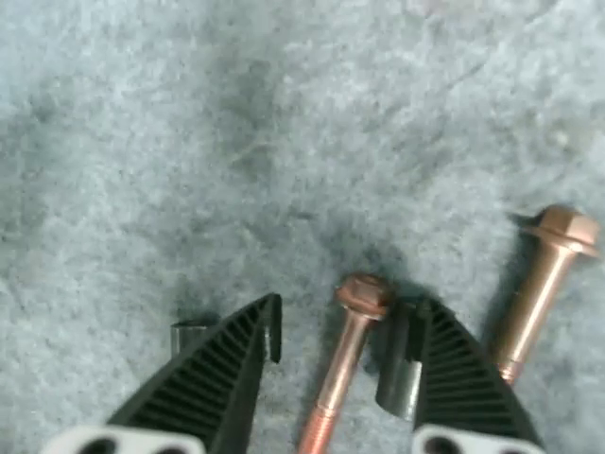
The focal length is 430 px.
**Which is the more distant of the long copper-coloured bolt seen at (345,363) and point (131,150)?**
point (131,150)

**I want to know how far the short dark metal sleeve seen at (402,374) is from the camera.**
125 millimeters

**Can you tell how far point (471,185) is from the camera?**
132 millimeters

